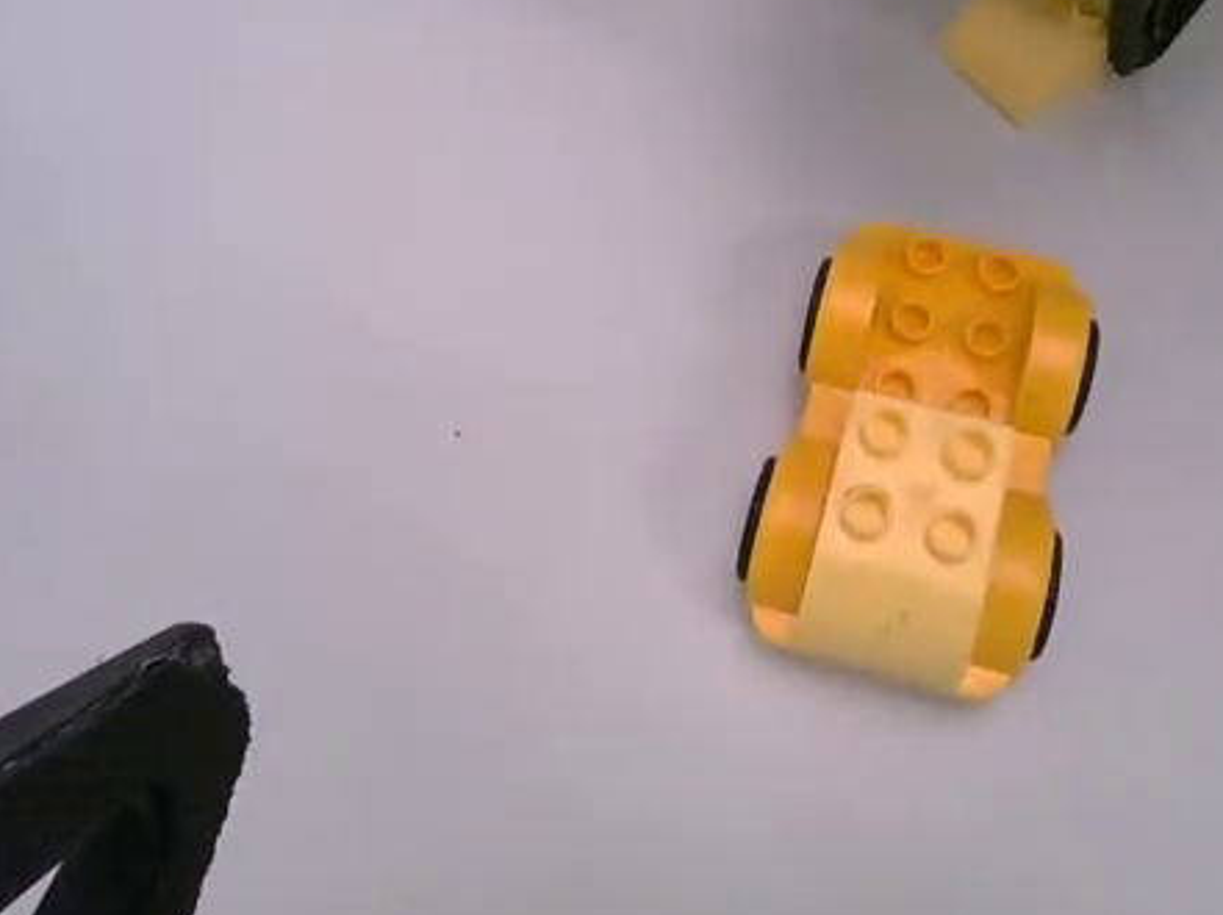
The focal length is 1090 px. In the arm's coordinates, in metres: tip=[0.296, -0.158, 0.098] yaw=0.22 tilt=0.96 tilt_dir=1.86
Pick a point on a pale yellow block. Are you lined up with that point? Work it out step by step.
Pale yellow block: at (913, 503)
Where the gripper would land if lowered vertically: (817, 798)
Offset right in the picture ≈ 0.021 m
Offset up in the picture ≈ 0.047 m
Picture right, in the arm's axes = (cos(yaw), sin(yaw)) = (cos(0.22), sin(0.22)) = (0.976, 0.218)
Picture up, in the arm's axes = (-sin(yaw), cos(yaw)) = (-0.218, 0.976)
Move = offset right × picture right + offset up × picture up = 0.021 × (0.976, 0.218) + 0.047 × (-0.218, 0.976) = (0.010, 0.050) m
New position = tip + move = (0.296, -0.158) + (0.010, 0.050) = (0.306, -0.108) m
Length of the move = √(0.010² + 0.050²) = 0.051 m
Lined up (within 0.02 m)? 0.051 ≥ 0.02, so no
